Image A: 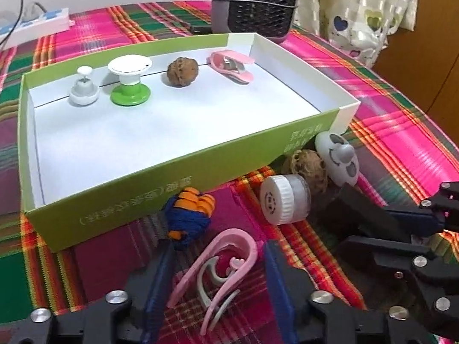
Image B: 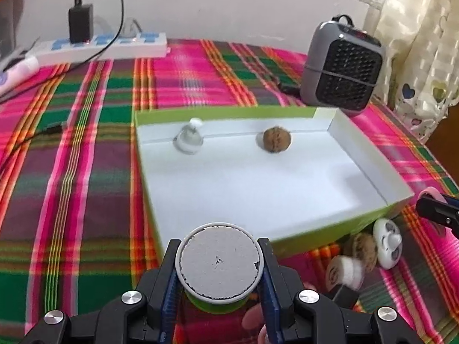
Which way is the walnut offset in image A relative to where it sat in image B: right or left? left
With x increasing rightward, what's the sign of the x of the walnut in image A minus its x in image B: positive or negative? negative
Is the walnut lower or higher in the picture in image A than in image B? higher
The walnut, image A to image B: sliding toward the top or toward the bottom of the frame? toward the bottom
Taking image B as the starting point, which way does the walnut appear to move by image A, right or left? left
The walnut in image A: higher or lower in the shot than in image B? higher
